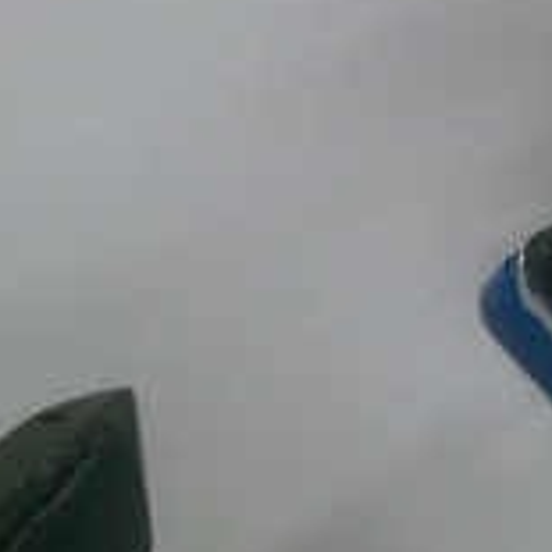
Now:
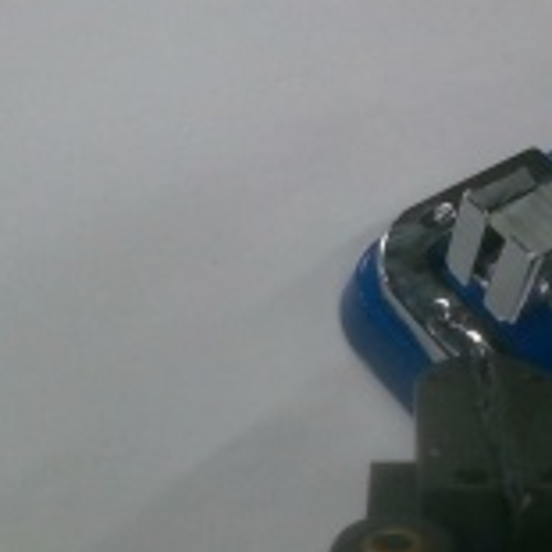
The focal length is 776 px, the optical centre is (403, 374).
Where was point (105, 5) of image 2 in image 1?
[281, 69]
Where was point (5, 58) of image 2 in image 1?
[212, 107]
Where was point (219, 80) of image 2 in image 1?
[373, 132]
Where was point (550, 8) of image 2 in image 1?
out of view
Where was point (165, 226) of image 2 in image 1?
[346, 239]
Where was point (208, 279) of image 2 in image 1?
[381, 279]
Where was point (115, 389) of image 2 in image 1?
[324, 354]
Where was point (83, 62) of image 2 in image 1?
[271, 113]
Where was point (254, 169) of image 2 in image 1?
[407, 200]
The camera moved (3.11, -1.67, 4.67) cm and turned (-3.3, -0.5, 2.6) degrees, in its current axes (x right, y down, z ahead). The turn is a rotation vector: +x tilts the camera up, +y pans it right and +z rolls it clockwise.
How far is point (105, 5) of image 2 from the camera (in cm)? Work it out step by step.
In image 1: (281, 69)
Lens distortion: small
Without the rotation = (281, 69) rotated by (3.3, 0.5, -2.6) degrees = (270, 23)
Shift in x = 270 − 105 = 165 px
Pixels from centre = 270 − 403 = -133 px
Depth = (focal length × move right − pixels from centre × move ahead) / shift = (776 × 3.11 − (-133) × 4.67) / 165 = (2413.36 − (-621.11)) / 165 = 3034.47 / 165 = 18.4 cm
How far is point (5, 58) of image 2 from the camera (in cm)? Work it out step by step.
In image 1: (212, 107)
Lens distortion: small
Without the rotation = (212, 107) rotated by (3.3, 0.5, -2.6) degrees = (202, 66)
Shift in x = 202 − 5 = 197 px
Pixels from centre = 202 − 403 = -201 px
Depth = (focal length × move right − pixels from centre × move ahead) / shift = (776 × 3.11 − (-201) × 4.67) / 197 = (2413.36 − (-938.67)) / 197 = 3352.03 / 197 = 17.0 cm
